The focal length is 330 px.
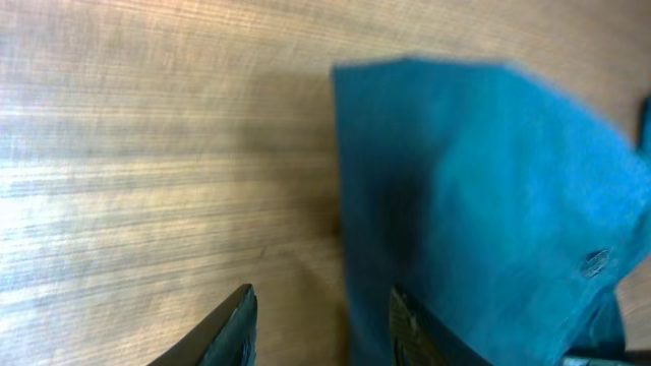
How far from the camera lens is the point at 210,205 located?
0.135 metres

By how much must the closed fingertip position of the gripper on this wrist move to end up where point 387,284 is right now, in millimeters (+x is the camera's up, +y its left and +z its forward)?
(-7, -26, 38)

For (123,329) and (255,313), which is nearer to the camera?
(255,313)

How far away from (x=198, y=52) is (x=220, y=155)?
0.141ft

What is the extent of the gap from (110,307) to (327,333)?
0.092 m

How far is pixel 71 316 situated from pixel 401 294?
112 millimetres

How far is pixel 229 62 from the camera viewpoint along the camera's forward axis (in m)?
0.140

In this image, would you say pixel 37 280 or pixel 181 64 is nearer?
pixel 37 280

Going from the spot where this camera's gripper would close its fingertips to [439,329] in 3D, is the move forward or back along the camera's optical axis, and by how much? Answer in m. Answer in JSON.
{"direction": "back", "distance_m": 0.028}

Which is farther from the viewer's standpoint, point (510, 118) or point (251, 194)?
point (251, 194)

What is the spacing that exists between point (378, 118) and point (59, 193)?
11.3 cm

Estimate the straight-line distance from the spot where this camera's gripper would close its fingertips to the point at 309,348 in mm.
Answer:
73

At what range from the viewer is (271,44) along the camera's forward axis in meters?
0.149

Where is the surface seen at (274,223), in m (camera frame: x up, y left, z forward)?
(-0.017, 0.023, 0.148)

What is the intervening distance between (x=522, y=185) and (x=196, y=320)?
0.135 metres

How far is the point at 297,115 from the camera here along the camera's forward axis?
154mm

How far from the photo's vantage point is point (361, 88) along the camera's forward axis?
0.117 meters

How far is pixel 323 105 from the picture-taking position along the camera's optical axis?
0.529 feet

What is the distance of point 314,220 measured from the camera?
0.515ft

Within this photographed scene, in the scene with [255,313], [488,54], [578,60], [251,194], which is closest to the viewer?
[255,313]

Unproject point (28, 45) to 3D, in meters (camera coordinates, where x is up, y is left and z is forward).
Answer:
(0.047, 0.100, 0.110)

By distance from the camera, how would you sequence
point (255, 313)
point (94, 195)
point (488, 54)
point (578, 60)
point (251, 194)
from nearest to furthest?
point (255, 313) < point (94, 195) < point (251, 194) < point (488, 54) < point (578, 60)

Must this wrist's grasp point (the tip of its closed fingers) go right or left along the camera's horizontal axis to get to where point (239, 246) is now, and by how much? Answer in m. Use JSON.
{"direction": "left", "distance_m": 0.036}

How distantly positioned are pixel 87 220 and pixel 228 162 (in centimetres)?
5.4

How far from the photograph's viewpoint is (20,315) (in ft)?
0.350

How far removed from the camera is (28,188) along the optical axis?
0.356ft

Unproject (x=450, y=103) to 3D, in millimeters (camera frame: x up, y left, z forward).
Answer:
(27, -41, 108)
